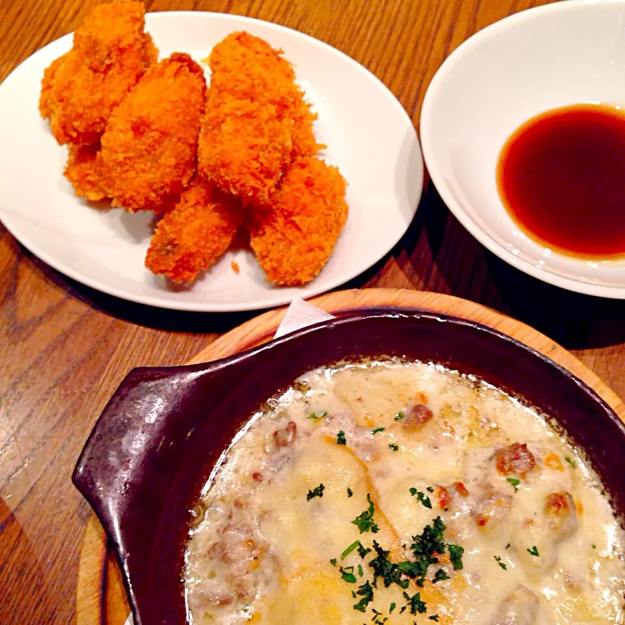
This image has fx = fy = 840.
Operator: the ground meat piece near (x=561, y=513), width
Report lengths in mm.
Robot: Approximately 10mm
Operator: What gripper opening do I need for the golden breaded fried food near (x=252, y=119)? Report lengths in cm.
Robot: Approximately 5cm
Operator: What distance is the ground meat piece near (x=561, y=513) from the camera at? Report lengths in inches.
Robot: Approximately 11in
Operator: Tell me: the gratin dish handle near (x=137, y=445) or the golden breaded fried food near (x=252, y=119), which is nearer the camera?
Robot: The gratin dish handle
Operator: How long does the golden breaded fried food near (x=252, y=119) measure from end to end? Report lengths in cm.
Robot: Approximately 7cm
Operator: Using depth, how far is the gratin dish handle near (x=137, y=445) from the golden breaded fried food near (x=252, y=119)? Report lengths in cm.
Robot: Approximately 15cm
